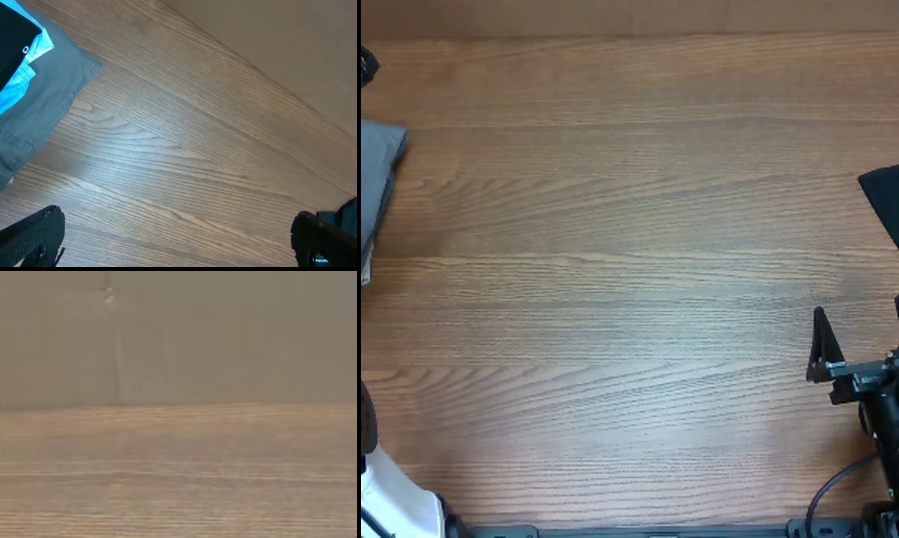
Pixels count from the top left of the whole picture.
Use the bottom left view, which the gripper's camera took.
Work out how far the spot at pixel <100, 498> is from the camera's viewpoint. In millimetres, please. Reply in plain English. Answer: In this image, the depth of the spot at pixel <100, 498> is roughly 465 mm.
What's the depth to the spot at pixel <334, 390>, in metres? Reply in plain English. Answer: Measured from the camera, the spot at pixel <334, 390> is 0.628 m away.
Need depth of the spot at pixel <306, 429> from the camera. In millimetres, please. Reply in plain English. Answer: From the viewpoint of this photo, the spot at pixel <306, 429> is 576 mm away.
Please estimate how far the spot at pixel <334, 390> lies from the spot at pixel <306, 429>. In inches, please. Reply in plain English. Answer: The estimated distance from the spot at pixel <306, 429> to the spot at pixel <334, 390> is 3.0 in.
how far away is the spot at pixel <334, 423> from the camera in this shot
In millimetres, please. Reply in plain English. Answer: Seen from the camera, the spot at pixel <334, 423> lies at a depth of 582 mm.
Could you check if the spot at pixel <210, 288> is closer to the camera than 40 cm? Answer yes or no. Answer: no
